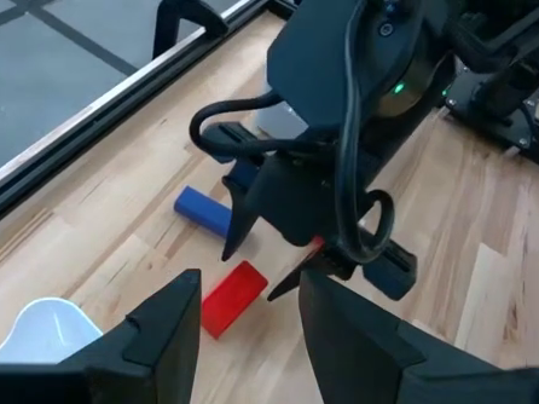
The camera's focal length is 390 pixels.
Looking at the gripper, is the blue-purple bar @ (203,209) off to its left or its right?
left
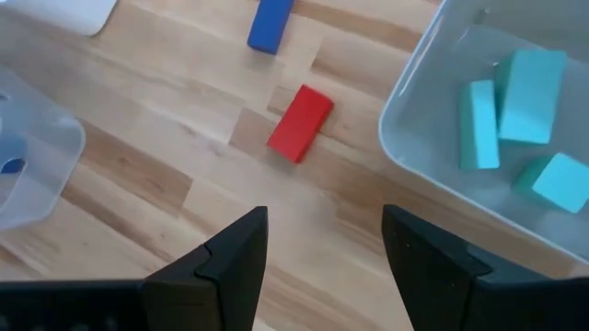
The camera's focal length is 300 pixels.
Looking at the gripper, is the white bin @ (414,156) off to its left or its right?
right
